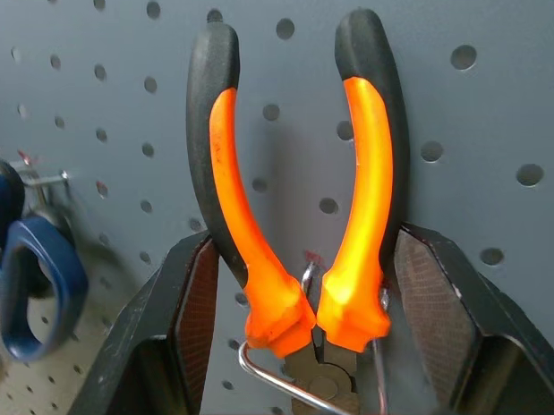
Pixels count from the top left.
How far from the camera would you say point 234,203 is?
The camera is 3.5 inches from point 234,203.
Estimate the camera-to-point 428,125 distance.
3.8 inches, roughly.
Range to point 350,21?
3.5 inches from the camera.
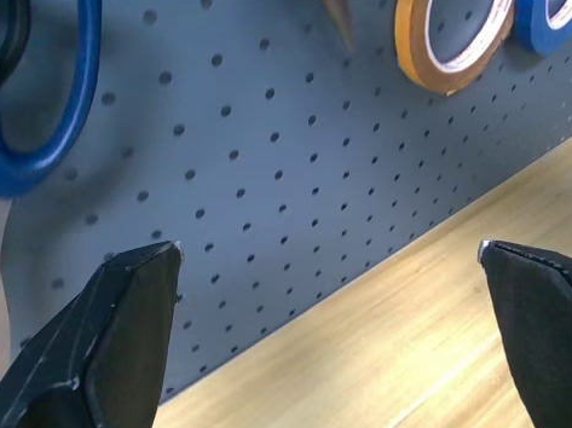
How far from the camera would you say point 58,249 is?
The camera is 7.9 inches from point 58,249.
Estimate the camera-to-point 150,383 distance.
3.3 inches, roughly.
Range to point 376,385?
11.7 inches from the camera.
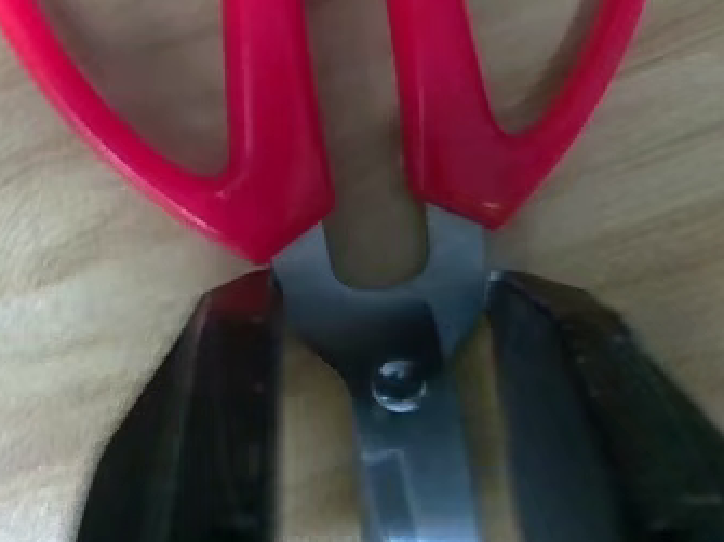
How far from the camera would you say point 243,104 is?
The camera is 4.3 inches from point 243,104.
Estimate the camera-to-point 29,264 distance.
4.2 inches, roughly.
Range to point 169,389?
3.4 inches from the camera.
